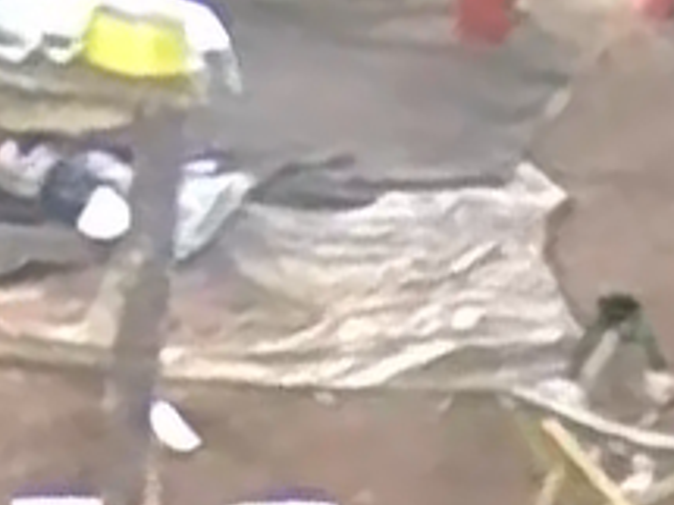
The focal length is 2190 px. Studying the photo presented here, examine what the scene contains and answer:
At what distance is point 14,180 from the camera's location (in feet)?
8.76

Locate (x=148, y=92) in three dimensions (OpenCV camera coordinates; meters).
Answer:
(-0.152, -0.129, 1.779)

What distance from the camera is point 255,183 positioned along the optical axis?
2978mm

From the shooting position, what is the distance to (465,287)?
269.3cm

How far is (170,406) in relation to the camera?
218.0cm

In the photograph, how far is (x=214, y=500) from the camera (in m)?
2.08

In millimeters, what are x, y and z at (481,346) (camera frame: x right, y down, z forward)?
(165, 107, 2490)

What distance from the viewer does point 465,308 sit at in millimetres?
2595

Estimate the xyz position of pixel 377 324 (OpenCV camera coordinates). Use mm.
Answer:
(47, 83, 2518)

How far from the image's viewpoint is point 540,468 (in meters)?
1.92

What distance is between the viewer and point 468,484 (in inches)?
80.19

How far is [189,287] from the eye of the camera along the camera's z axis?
8.225 ft
